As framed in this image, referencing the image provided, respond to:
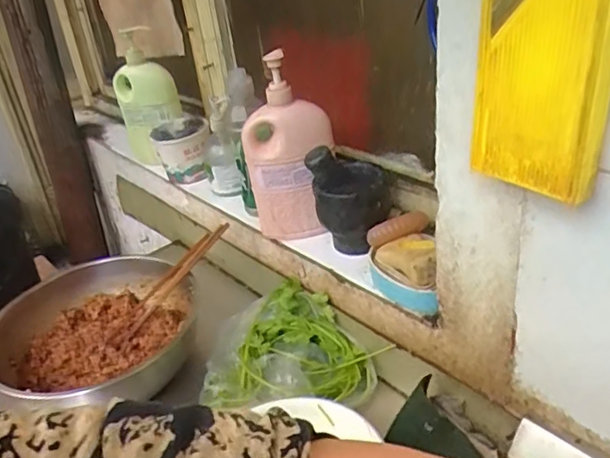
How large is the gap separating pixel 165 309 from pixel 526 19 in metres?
0.678

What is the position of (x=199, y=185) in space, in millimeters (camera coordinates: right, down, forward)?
(-197, -81, 1077)

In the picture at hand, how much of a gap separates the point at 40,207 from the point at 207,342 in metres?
1.930

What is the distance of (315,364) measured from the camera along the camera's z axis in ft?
2.588

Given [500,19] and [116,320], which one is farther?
[116,320]

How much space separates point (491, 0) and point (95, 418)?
39.4cm

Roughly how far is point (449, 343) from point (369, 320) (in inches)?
5.30

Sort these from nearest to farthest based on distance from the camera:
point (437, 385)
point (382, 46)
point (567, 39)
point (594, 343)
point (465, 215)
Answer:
point (567, 39)
point (594, 343)
point (465, 215)
point (437, 385)
point (382, 46)

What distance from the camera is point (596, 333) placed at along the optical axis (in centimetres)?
50.3

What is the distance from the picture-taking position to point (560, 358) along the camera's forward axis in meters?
0.545

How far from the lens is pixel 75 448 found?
0.239 meters

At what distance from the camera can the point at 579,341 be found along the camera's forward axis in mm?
521

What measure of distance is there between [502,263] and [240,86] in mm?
483

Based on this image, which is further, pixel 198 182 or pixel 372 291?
pixel 198 182

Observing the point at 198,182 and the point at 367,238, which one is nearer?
the point at 367,238

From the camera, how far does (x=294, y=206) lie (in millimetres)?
860

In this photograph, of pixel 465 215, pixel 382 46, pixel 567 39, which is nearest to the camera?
pixel 567 39

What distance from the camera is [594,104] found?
0.405m

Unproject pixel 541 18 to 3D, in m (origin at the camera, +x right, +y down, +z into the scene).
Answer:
(0.169, -0.150, 0.412)

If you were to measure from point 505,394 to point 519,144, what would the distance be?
30.2 centimetres

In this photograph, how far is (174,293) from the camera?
93.7 cm

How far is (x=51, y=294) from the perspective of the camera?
3.192 feet

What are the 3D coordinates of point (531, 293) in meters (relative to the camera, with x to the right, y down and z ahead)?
(0.212, 0.061, 0.542)
